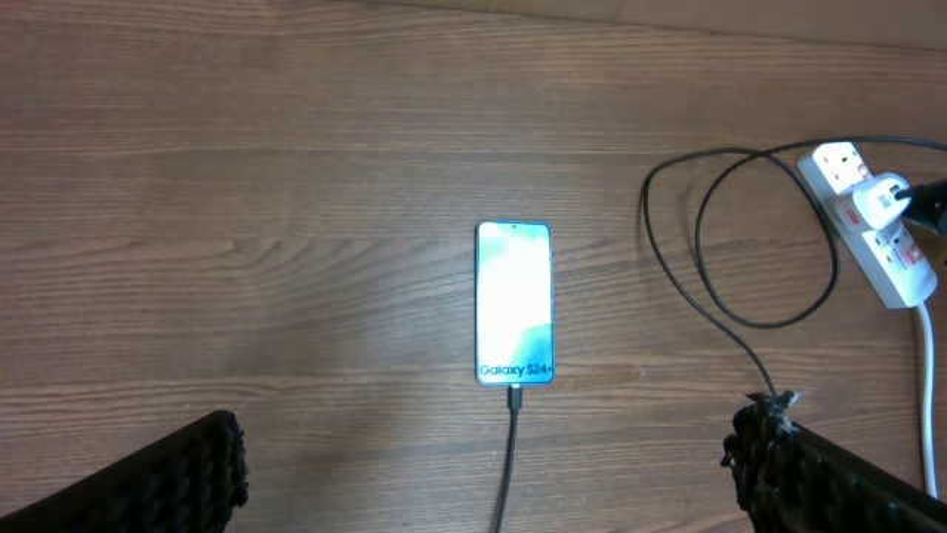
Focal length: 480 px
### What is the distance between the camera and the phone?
Estimated at 0.479 meters.

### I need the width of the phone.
Roughly 0.076 meters.

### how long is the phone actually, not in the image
I'd guess 0.157 meters.

